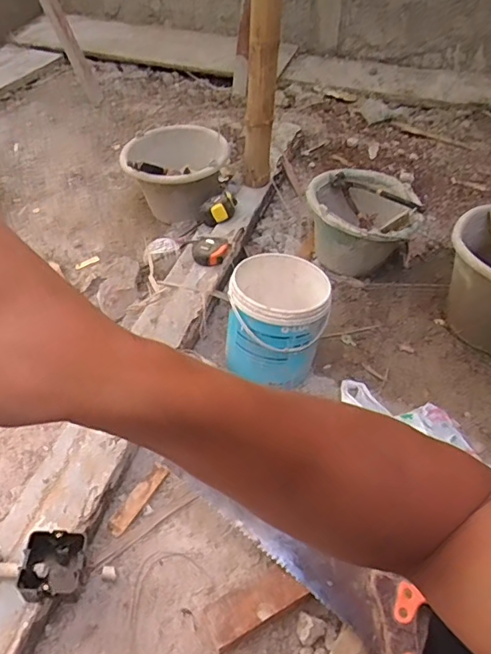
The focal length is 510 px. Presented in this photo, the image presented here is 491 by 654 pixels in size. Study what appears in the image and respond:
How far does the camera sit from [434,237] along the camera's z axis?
133.1 cm

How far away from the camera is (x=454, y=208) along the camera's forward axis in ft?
5.032

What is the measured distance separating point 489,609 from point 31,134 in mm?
1841

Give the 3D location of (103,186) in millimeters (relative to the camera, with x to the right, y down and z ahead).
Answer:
(-391, -388, 1418)

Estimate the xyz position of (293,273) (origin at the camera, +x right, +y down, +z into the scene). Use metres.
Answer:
(0.092, -0.102, 0.983)

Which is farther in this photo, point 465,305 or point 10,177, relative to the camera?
point 10,177

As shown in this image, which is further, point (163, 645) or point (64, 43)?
point (64, 43)

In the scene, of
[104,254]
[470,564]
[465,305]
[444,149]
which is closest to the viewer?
[470,564]

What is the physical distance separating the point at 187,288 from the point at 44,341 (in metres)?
0.854

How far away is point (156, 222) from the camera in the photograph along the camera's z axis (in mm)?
1315

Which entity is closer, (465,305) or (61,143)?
(465,305)

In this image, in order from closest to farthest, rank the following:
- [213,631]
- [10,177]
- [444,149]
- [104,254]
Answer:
[213,631] < [104,254] < [10,177] < [444,149]

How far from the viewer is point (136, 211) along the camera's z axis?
4.413 ft

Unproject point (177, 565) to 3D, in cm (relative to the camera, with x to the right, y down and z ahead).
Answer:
(-9.4, 32.9, 70.9)

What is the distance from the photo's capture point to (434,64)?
2.433 meters

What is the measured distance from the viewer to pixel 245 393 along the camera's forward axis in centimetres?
22.2

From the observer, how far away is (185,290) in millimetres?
1014

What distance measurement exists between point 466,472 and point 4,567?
57.3 centimetres

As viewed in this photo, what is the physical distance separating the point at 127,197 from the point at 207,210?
1.043 ft

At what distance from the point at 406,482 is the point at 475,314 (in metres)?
0.781

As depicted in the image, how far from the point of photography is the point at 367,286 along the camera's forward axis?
1153 mm

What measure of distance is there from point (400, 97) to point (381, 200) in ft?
4.177

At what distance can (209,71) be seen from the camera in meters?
2.163
